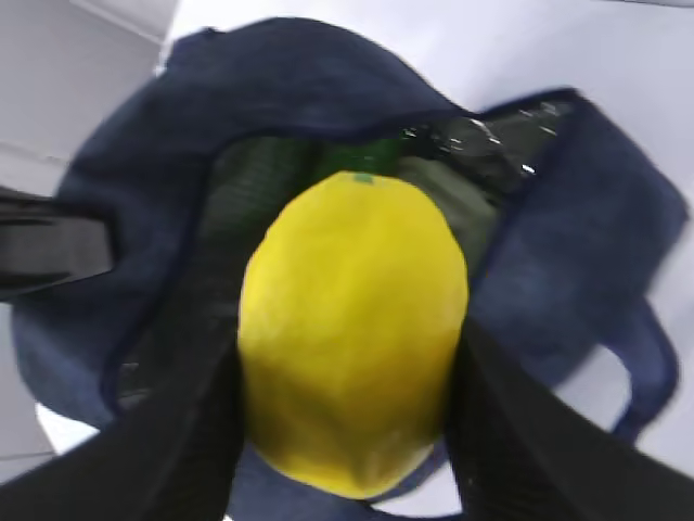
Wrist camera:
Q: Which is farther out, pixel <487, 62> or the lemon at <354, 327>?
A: pixel <487, 62>
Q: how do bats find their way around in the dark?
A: most bats use echolocation, making high-pitched calls and listening for the echoes.
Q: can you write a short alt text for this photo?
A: a gripper holds a rounded yellow object above an open dark blue fabric bag on a white surface.
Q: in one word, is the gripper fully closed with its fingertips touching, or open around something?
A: open
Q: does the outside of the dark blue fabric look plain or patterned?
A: plain, no visible pattern
